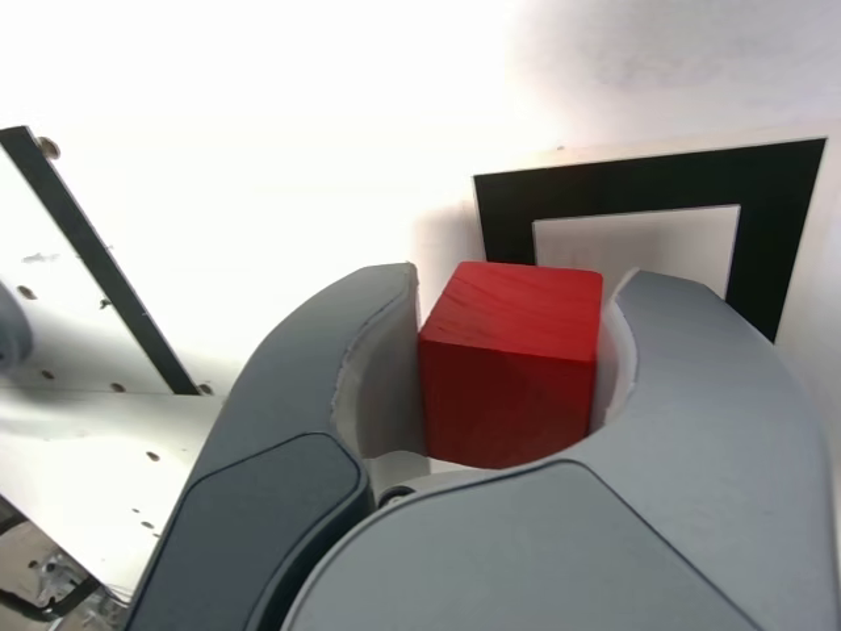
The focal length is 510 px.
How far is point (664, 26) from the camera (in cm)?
13.1
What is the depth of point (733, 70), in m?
0.133
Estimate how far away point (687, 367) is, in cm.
7.4
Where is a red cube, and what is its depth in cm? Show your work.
Position in the image: (509, 334)
Edge pixels: (420, 360), (594, 373)
Size in the image = sqrt((594 - 420)^2 + (373 - 360)^2) = 174 px
Physical size ≈ 3.6 cm
Distance from the camera = focal length * physical size / size in the image = 510 * 3.6 / 174 = 10.6 cm
